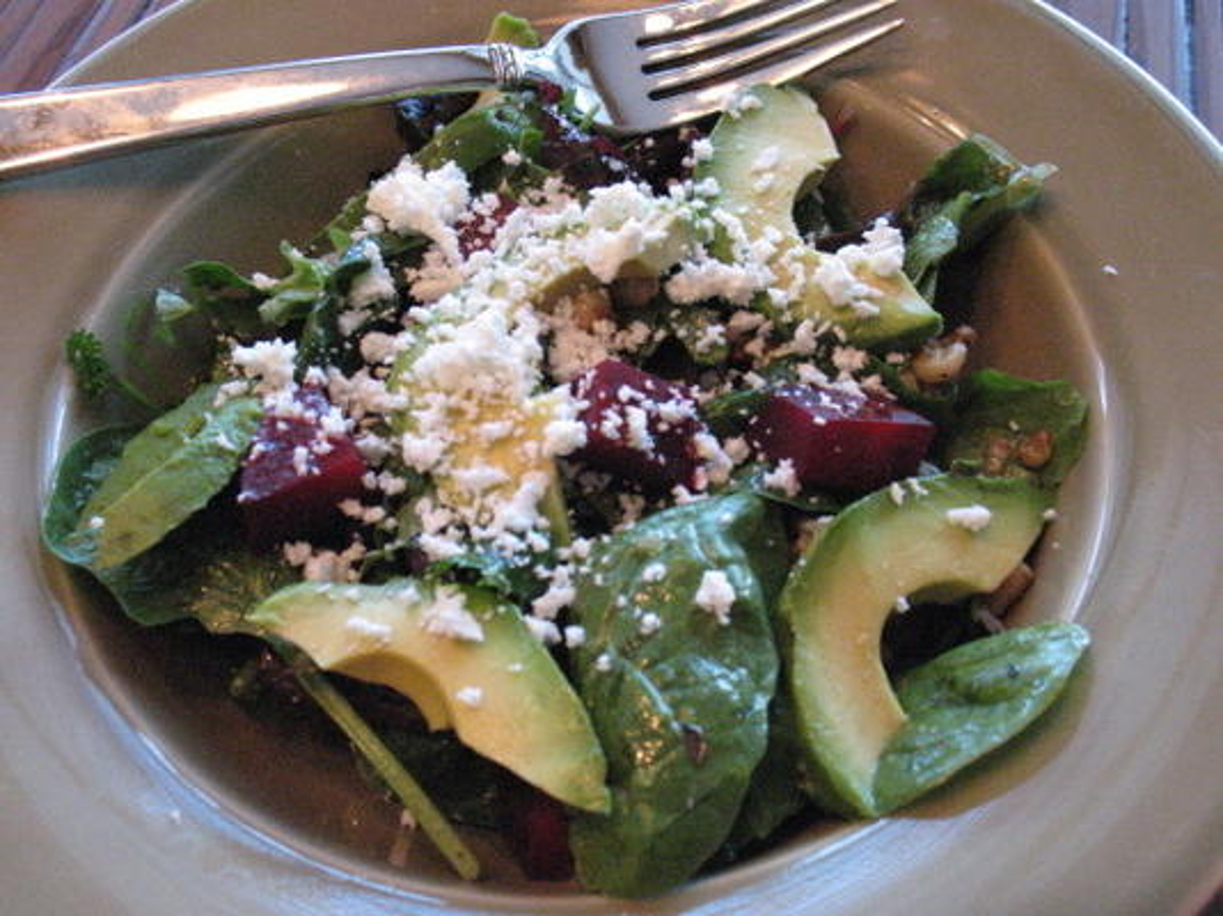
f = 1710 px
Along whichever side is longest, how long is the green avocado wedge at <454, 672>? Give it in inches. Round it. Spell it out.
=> Two inches
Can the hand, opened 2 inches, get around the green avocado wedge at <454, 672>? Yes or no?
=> Yes
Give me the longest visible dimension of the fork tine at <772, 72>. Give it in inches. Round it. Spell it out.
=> Two inches
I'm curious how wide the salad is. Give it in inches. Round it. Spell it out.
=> Seven inches
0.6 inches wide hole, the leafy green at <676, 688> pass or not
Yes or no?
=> No
